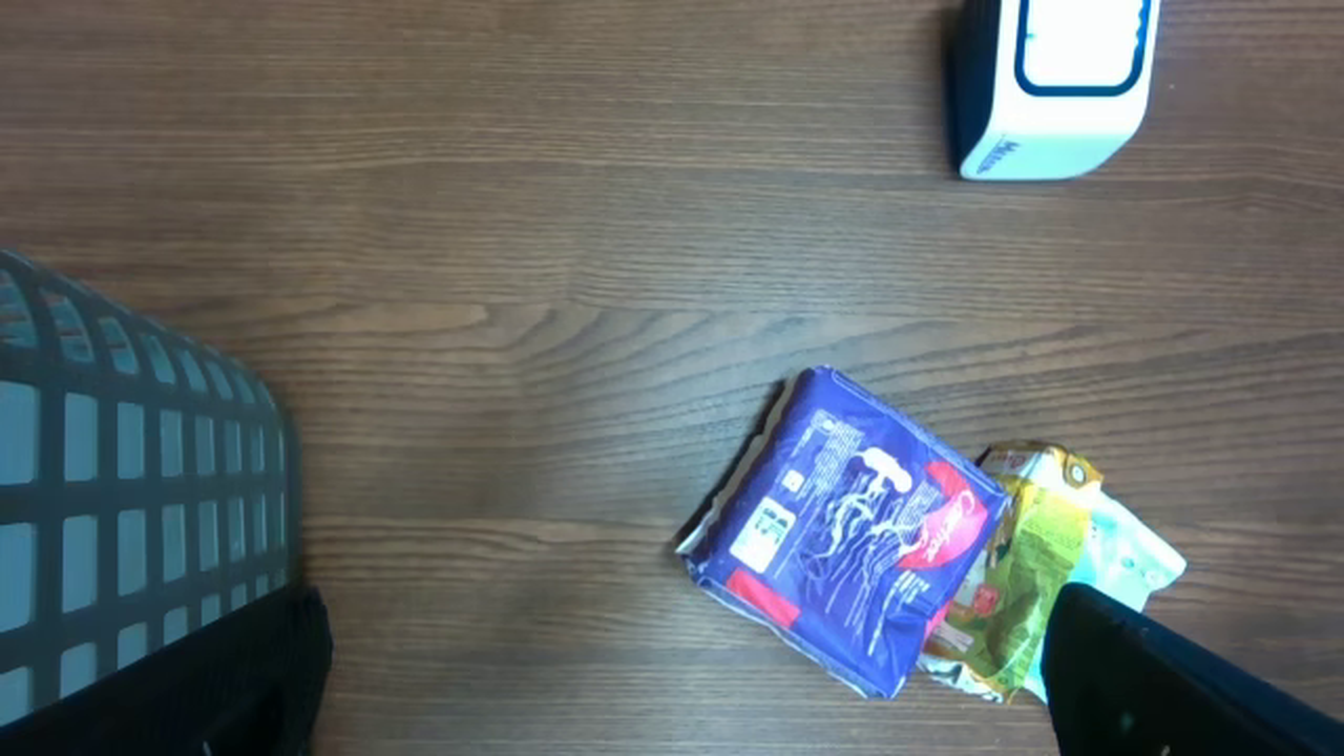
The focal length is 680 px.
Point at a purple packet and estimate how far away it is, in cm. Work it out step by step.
Pixel: (843, 532)
Edge pixels: (780, 632), (916, 425)
Apparent span = sqrt((916 - 780)^2 + (632 - 425)^2) = 248 px
Real span: about 12.6 cm
Distance = focal length * real span / apparent span = 680 * 12.6 / 248 = 34.5 cm
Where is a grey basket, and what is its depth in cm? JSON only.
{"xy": [148, 431], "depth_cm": 23.3}
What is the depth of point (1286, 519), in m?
0.42
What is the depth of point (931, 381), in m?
0.41
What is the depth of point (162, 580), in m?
0.23
